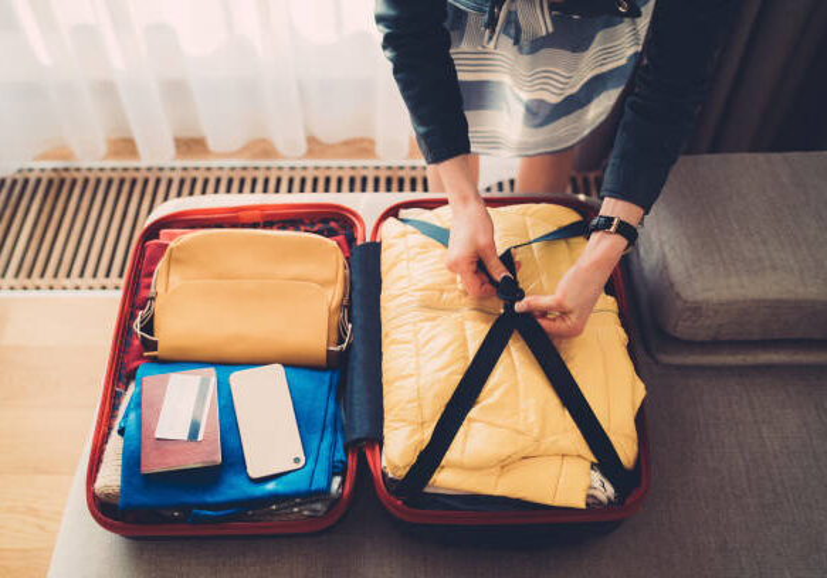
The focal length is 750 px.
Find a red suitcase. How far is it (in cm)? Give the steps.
Position in the image: (359, 439)
Opposite edges: (117, 325), (644, 490)
Apparent span = √((644 - 117)² + (490 - 325)²) = 552 px
Physical span ≈ 77.9 cm
Depth = focal length · physical span / apparent span = 750 · 77.9 / 552 = 105.8 cm
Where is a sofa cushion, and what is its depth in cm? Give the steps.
Position in the image: (739, 248)
Opposite edges: (671, 335), (823, 152)
Apparent span = √((823 - 671)² + (335 - 152)²) = 238 px
Physical span ≈ 36.0 cm
Depth = focal length · physical span / apparent span = 750 · 36.0 / 238 = 113.4 cm
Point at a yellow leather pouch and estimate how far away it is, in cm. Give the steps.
Position in the image: (248, 301)
Opposite edges: (146, 306), (345, 295)
Apparent span = √((345 - 146)² + (306 - 295)²) = 199 px
Physical span ≈ 28.0 cm
Depth = focal length · physical span / apparent span = 750 · 28.0 / 199 = 105.5 cm
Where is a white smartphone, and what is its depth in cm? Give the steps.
Position in the image: (267, 421)
Opposite edges: (256, 367), (277, 472)
Apparent span = √((277 - 256)² + (472 - 367)²) = 107 px
Physical span ≈ 13.8 cm
Depth = focal length · physical span / apparent span = 750 · 13.8 / 107 = 96.7 cm
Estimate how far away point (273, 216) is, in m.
1.240
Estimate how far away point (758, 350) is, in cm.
114.3
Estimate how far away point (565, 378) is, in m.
0.960
